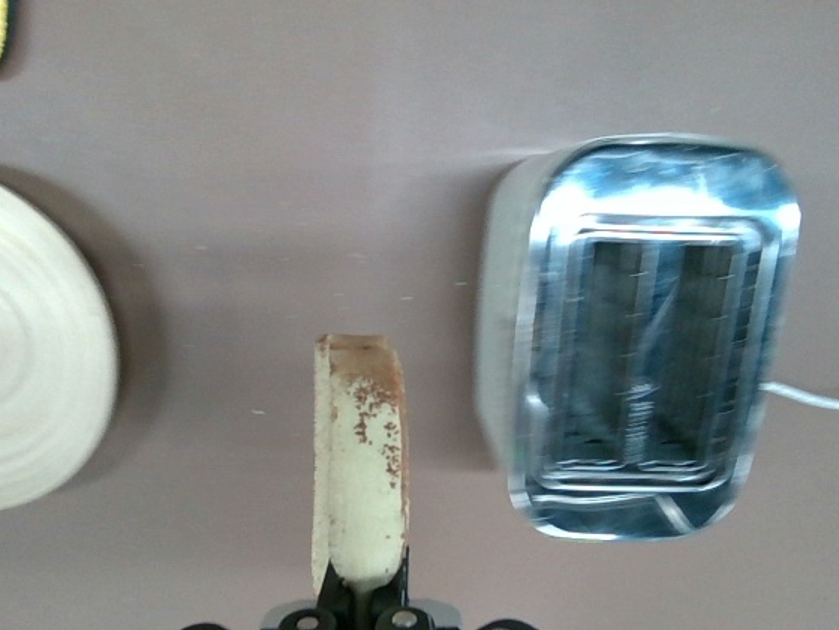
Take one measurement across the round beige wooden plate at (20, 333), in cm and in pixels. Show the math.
Actual span: about 26.1 cm
Edge pixels: (21, 200), (21, 503)
Apparent span = 503 - 200 = 303 px
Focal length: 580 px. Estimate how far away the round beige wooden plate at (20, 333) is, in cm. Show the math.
Depth = focal length * actual span / apparent span = 580 * 26.1 / 303 = 50.0 cm
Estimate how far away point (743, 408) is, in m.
0.355
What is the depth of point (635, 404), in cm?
35.3
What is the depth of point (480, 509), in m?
0.566
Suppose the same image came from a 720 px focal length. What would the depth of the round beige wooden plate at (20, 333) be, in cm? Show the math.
Depth = focal length * actual span / apparent span = 720 * 26.1 / 303 = 62.0 cm
